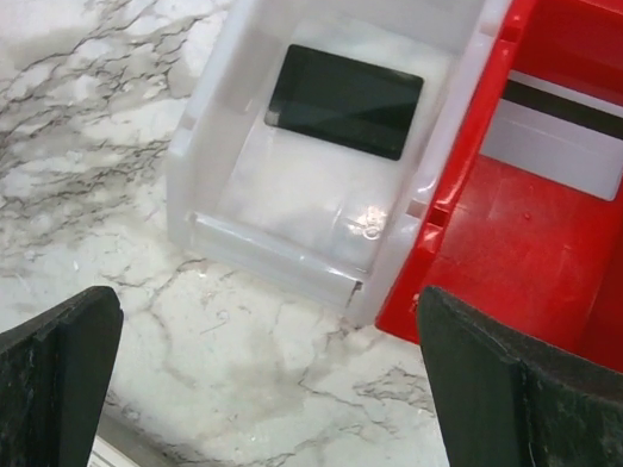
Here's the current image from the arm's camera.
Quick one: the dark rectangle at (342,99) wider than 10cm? No
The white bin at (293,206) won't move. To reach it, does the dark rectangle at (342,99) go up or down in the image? Down
